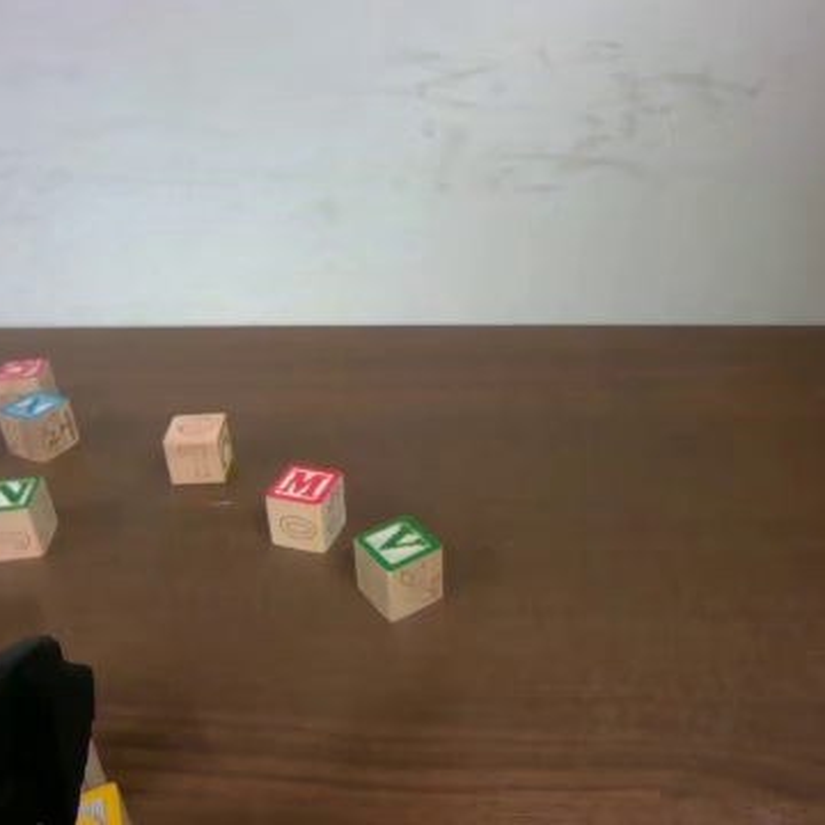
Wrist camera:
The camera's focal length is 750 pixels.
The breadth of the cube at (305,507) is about 4 centimetres.
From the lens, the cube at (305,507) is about 37 centimetres away.
